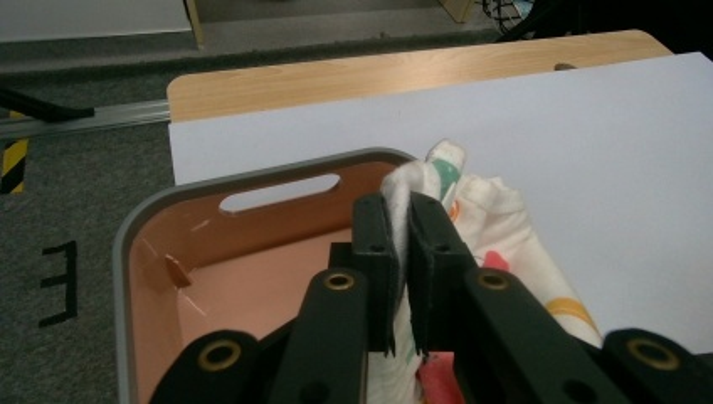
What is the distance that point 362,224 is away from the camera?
88 mm

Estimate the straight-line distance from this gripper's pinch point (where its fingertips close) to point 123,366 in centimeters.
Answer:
13.8

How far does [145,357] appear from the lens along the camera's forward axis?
181mm

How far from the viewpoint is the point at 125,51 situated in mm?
1243

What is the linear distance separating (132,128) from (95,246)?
1.297 feet

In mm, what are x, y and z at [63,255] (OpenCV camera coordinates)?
(-712, 128, 877)

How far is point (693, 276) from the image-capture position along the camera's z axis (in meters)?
0.35

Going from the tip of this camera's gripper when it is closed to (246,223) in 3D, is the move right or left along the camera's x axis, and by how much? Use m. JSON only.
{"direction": "left", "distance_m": 0.088}

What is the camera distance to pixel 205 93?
408 mm

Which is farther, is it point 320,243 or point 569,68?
point 569,68

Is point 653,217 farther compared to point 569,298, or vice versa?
point 653,217

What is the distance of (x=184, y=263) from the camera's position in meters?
0.26

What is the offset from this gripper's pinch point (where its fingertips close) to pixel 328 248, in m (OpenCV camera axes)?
(-0.033, 0.030, 0.187)

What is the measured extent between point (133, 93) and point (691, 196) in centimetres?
139.3

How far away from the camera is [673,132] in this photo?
0.47 metres

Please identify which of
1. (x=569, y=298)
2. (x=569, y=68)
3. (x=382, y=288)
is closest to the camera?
(x=382, y=288)

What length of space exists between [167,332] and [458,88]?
0.40 m

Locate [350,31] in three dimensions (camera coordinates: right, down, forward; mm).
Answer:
(-27, -714, 1520)

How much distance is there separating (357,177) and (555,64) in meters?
0.46

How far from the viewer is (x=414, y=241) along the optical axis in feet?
0.28

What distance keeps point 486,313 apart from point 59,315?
3.409ft

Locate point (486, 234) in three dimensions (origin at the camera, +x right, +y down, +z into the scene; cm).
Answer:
(5.1, 1.3, 14.4)

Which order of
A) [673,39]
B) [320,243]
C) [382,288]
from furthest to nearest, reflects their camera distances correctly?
[673,39] → [320,243] → [382,288]

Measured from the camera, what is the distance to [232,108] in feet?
1.32

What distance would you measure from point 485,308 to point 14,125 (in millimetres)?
1435

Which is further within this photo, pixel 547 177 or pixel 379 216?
pixel 547 177

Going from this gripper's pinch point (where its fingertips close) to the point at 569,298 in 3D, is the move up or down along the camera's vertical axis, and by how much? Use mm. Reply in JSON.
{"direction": "down", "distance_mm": 23}
